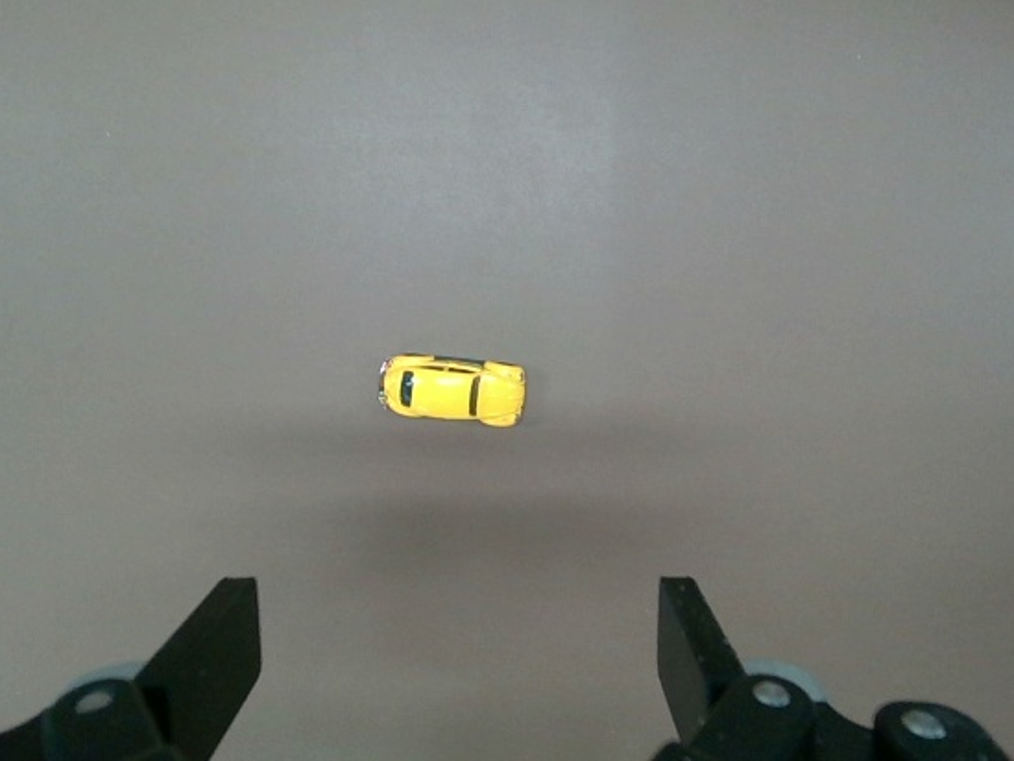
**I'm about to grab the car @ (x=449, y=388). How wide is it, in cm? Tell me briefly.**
The car @ (x=449, y=388) has a width of 4.5 centimetres.

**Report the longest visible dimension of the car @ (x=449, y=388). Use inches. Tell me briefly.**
The maximum extent of the car @ (x=449, y=388) is roughly 4.3 inches.

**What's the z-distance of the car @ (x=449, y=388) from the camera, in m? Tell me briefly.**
The car @ (x=449, y=388) is at a depth of 0.518 metres.

